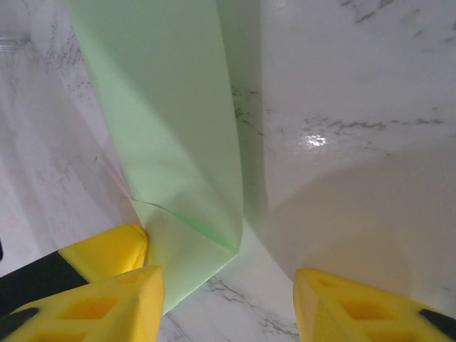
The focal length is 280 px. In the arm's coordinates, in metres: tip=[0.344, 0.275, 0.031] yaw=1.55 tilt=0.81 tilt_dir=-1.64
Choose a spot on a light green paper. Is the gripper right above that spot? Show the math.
Light green paper: at (154, 55)
Where the gripper would land: (263, 257)
Gap right in the image: about -0.055 m
Gap up in the image: about 0.070 m
Image right, in the arm's axes = (cos(yaw), sin(yaw)) = (cos(1.55), sin(1.55)) = (0.021, 1.000)
Image up, in the arm's axes = (-sin(yaw), cos(yaw)) = (-1.000, 0.021)
Move = gap right * image right + gap up * image up = -0.055 * (0.021, 1.000) + 0.070 * (-1.000, 0.021) = (-0.071, -0.054) m
Target = tip + move = (0.344, 0.275) + (-0.071, -0.054) = (0.273, 0.221) m
Length of the move = sqrt((-0.071)^2 + (-0.054)^2) = 0.089 m
Lined up (within 0.02 m)? 0.089 >= 0.02, so no
